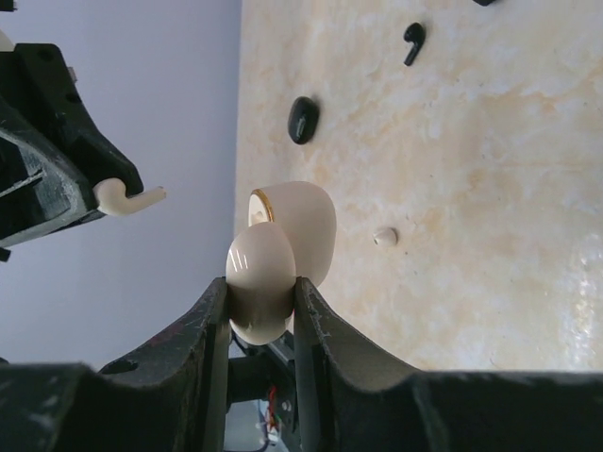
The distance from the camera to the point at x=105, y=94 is 0.741 m.
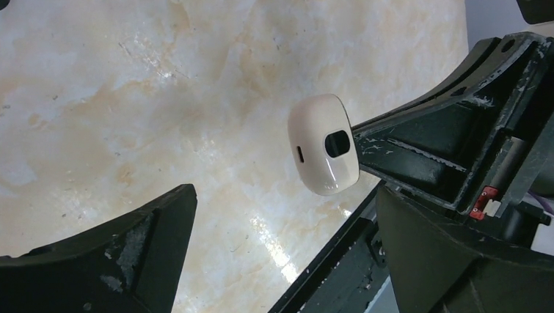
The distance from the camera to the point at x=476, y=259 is 0.069 m.
